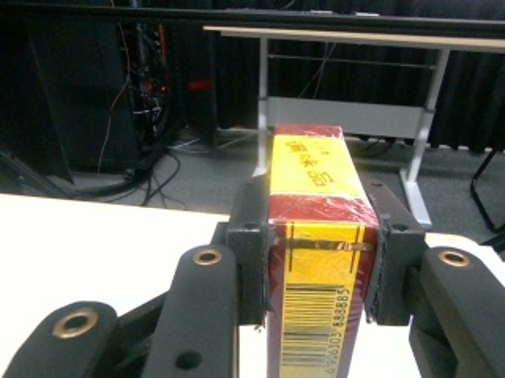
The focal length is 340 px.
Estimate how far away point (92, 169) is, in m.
1.57
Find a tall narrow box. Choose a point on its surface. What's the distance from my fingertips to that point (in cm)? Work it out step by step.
Where the fingertips would meet: pixel (302, 208), depth ≈ 11.2 cm
Tall narrow box: pixel (324, 221), depth ≈ 6.6 cm
Ahead = object depth - fingertip depth = 6.6 - 11.2 = -4.6 cm
Right of the fingertips ≈ 0.0 cm
Down from the fingertips ≈ 0.0 cm
Distance = sqrt(ahead^2 + right^2 + down^2) = sqrt((-4.6)^2 + 0.0^2 + 0.0^2) = 4.6 cm
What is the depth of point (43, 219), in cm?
39.6
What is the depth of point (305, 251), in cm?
6.9
